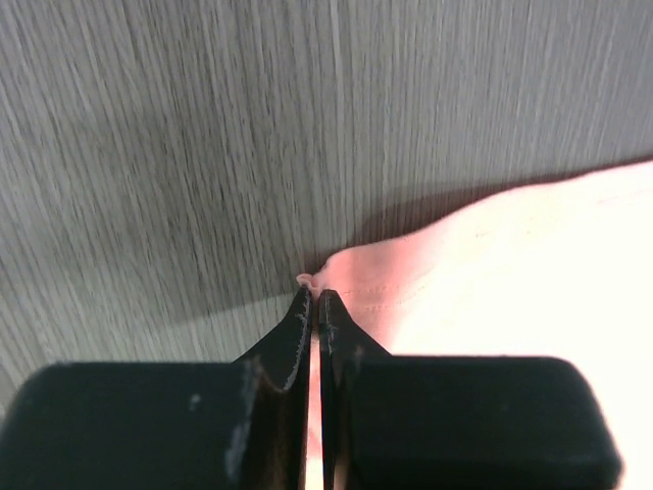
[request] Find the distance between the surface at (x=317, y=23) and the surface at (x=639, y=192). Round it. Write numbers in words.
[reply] Twenty-one centimetres.
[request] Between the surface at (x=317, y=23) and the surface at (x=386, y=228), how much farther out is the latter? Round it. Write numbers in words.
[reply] Four centimetres.
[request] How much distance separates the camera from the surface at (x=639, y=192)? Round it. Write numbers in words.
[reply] Twenty-two centimetres.
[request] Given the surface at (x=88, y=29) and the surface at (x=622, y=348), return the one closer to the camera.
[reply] The surface at (x=88, y=29).
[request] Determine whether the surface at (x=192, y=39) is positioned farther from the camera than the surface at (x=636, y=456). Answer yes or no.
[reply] No.
